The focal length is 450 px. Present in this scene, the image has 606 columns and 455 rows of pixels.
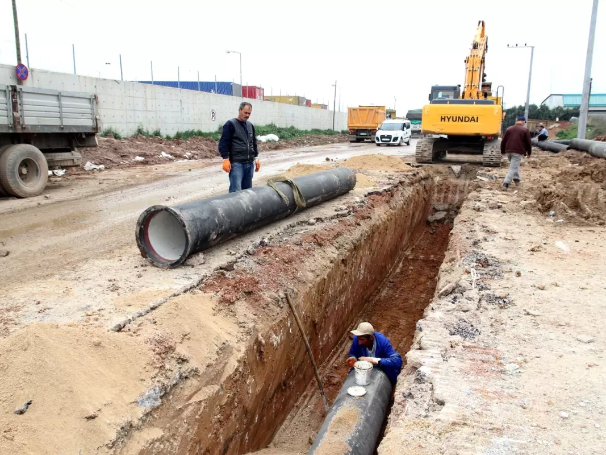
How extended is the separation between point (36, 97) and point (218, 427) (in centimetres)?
859

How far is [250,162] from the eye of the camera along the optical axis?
23.3 feet

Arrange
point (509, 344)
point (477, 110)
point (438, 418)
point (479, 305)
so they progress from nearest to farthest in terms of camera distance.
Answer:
point (438, 418)
point (509, 344)
point (479, 305)
point (477, 110)

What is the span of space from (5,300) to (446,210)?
39.1 feet

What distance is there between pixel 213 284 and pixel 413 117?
39.3 metres

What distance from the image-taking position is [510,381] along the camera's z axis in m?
3.23

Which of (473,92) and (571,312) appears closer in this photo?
(571,312)

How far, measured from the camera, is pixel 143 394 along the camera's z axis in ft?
10.3

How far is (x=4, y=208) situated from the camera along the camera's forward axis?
8294 millimetres

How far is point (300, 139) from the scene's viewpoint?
3076 cm

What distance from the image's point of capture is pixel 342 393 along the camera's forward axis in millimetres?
4345

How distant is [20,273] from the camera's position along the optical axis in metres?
4.98

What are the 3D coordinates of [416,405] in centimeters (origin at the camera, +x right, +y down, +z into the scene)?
(78, 122, 312)

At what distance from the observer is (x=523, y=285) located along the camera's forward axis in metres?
4.93

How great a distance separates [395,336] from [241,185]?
344 centimetres

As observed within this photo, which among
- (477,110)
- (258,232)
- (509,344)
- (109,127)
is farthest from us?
(109,127)

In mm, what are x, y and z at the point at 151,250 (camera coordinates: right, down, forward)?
(-1708, 259, 5152)

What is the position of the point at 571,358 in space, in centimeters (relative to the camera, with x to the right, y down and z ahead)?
(208, 101, 348)

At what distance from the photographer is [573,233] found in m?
6.97

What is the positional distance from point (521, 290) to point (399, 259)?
5.86 metres

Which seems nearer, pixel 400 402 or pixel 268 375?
pixel 400 402

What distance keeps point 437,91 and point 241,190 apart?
58.6 feet

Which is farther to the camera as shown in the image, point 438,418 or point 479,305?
point 479,305
